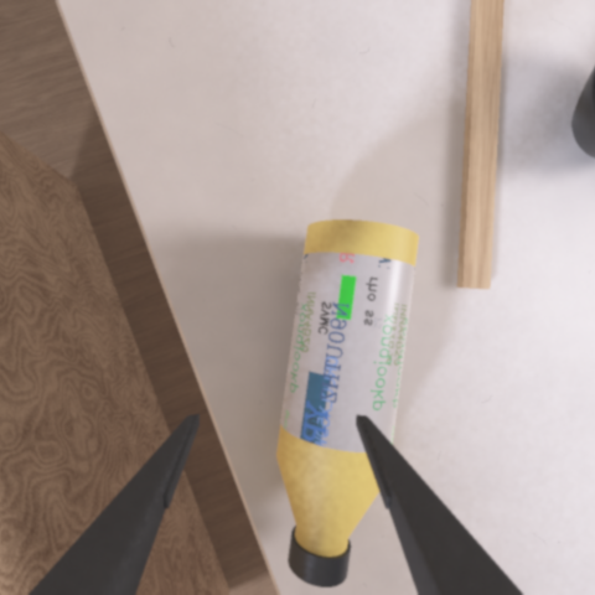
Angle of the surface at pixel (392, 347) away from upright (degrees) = 60 deg
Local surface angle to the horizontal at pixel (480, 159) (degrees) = 0 deg
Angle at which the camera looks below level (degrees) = 81 deg
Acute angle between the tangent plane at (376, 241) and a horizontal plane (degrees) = 3 deg
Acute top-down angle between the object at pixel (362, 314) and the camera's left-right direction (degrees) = 82 deg
